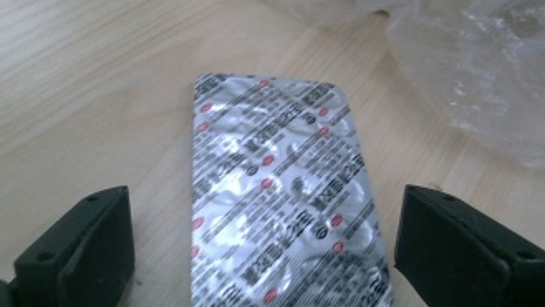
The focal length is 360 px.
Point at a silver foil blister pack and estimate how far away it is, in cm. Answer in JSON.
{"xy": [290, 263], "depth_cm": 10.1}
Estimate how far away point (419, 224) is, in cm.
8.5
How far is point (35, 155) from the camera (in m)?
0.12
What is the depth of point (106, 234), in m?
0.08
